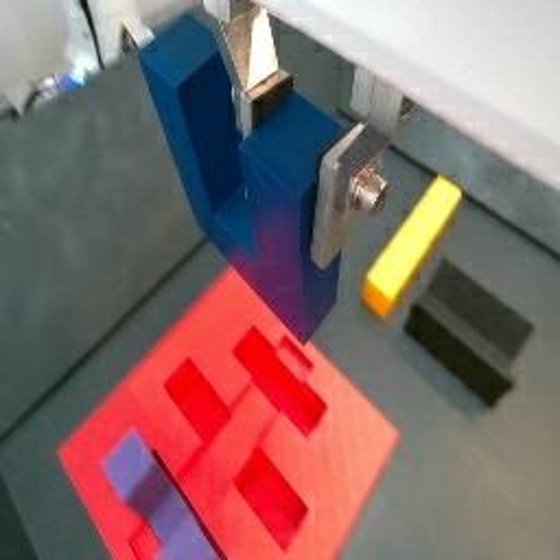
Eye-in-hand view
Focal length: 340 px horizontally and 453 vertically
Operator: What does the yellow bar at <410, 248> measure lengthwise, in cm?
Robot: About 20.1cm, I think.
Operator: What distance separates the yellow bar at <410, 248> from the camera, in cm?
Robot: It's about 45.6cm away.
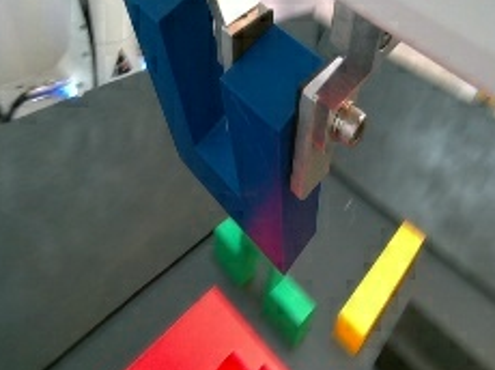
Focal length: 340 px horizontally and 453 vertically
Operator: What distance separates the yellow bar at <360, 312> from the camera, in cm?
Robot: It's about 44.2cm away.
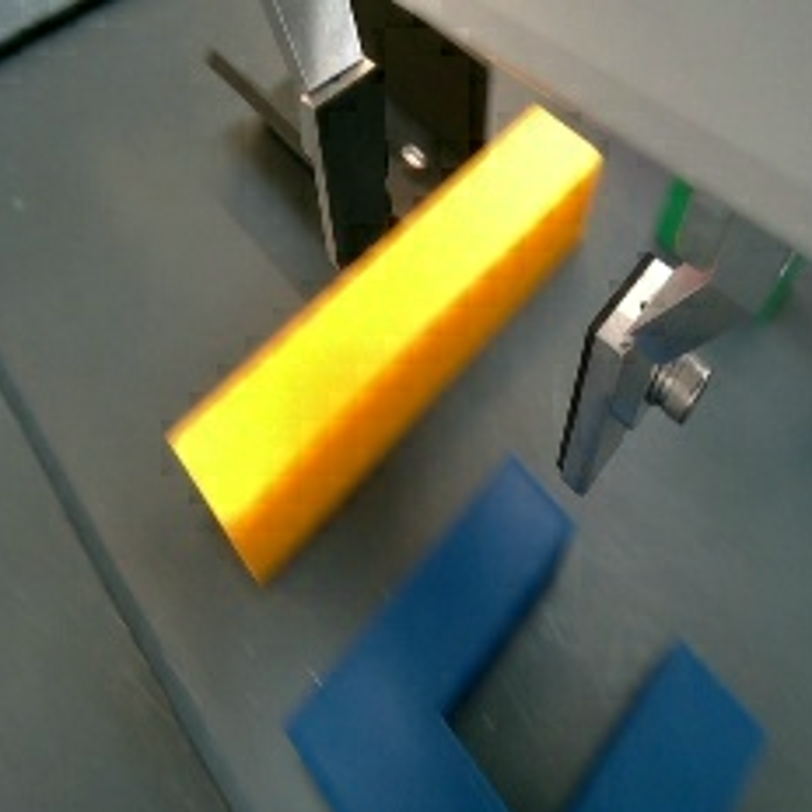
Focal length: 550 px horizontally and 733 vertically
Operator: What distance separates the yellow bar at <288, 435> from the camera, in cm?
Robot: It's about 18.8cm away.
